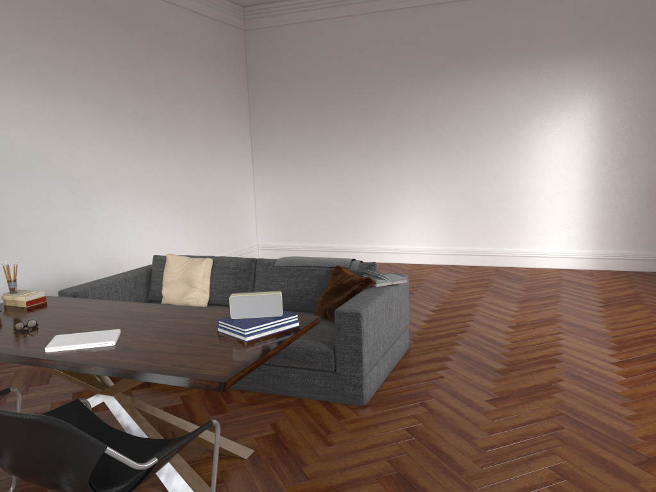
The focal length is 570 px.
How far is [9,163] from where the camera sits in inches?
206

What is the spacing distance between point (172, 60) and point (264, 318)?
5.48 metres

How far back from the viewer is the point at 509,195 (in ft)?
25.9

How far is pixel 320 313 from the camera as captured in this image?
4.44 m

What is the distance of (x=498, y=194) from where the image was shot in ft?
26.1

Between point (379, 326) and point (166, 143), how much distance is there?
178 inches

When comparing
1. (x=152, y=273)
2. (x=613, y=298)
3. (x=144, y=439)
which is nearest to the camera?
(x=144, y=439)

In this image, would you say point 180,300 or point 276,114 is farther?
point 276,114

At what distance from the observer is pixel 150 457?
233cm

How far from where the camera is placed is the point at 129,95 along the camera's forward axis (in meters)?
6.63

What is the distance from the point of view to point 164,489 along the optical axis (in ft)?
9.46

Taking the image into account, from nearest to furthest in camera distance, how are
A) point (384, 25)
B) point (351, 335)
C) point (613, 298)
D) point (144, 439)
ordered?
point (144, 439), point (351, 335), point (613, 298), point (384, 25)

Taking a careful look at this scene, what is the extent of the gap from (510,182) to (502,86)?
1.30 meters

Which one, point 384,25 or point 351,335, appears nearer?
point 351,335

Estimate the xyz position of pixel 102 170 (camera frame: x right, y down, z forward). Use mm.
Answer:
(-2489, -976, 6278)

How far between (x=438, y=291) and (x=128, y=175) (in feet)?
12.8

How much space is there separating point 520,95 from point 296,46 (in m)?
3.41

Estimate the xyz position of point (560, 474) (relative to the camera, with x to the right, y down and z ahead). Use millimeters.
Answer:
(1178, 1096, 2882)

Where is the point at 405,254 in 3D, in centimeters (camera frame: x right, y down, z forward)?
(117, -6, 860)

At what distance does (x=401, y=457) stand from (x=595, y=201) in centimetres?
571

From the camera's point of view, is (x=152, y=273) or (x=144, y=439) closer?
(x=144, y=439)

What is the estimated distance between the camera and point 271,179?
364 inches

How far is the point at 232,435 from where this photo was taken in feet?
11.3
